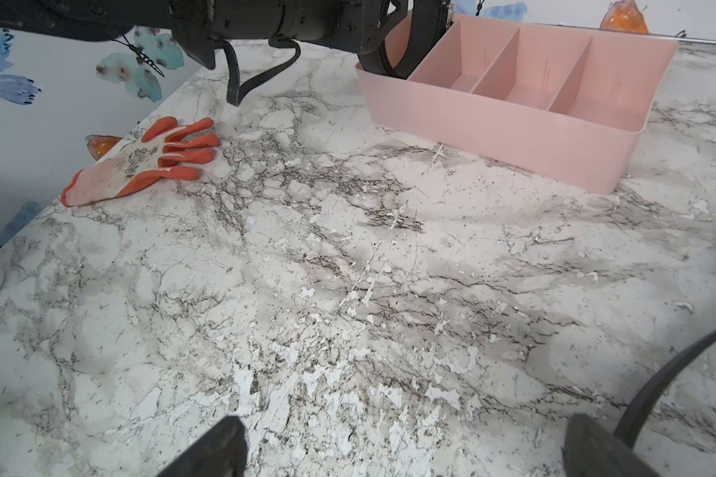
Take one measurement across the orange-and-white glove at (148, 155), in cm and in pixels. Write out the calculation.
True size ≈ 21.7 cm
Edges: (78, 173), (218, 138)
Size in pixels = √((218 - 78)² + (173 - 138)²) = 144 px
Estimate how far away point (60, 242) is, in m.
0.444
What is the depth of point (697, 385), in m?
0.220
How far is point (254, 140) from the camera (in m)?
0.461
